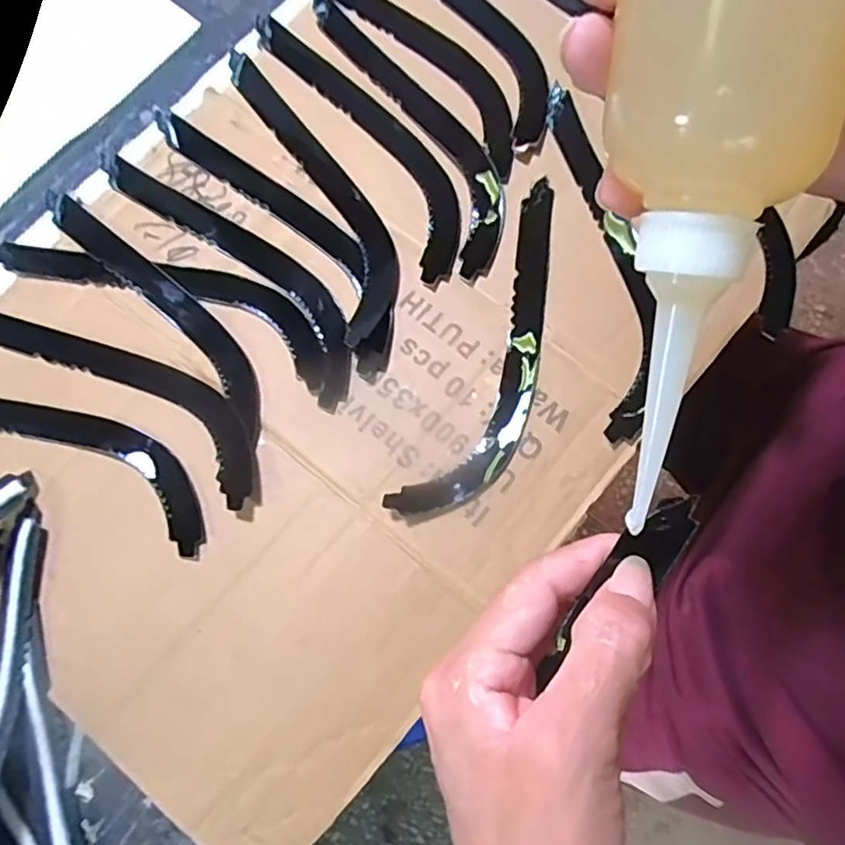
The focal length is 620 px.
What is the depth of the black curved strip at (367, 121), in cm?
37.3
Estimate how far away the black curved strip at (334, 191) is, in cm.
36.8
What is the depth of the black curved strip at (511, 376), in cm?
34.4
